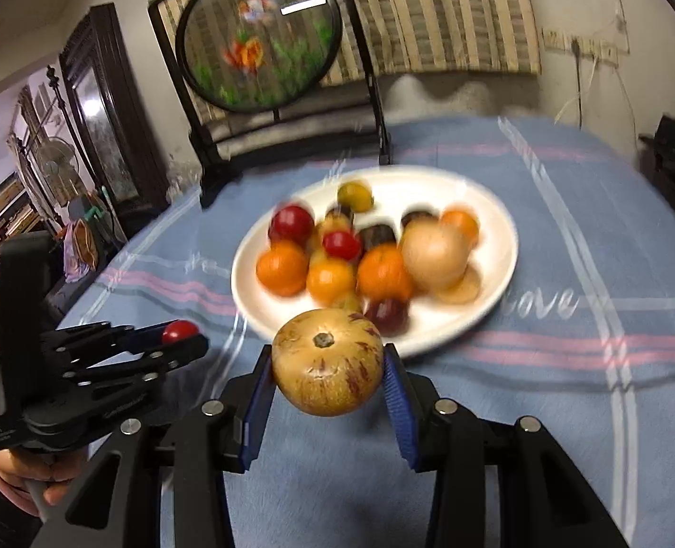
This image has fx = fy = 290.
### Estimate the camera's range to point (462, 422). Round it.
7 centimetres

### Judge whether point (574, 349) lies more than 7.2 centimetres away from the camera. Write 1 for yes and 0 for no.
1

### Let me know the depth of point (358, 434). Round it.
16 centimetres

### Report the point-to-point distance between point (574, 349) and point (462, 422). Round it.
15 centimetres

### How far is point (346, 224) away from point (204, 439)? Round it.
23 centimetres

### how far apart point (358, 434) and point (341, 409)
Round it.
8 centimetres

